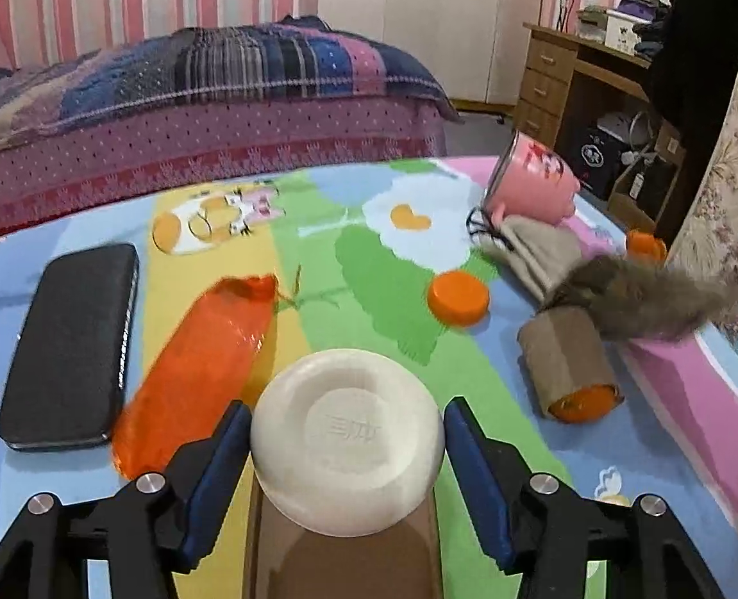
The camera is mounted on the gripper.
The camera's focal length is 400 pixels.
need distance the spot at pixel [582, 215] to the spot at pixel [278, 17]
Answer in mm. Around 2736 millimeters, point to point.
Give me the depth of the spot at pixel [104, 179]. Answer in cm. 80.8 centimeters from the camera.
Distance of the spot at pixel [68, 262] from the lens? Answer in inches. Close to 8.8 inches.
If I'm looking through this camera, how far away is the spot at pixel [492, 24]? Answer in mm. I'd say 2078 millimeters.
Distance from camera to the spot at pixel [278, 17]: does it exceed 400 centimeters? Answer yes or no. no
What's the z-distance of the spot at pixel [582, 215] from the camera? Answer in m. It's about 0.365 meters away.
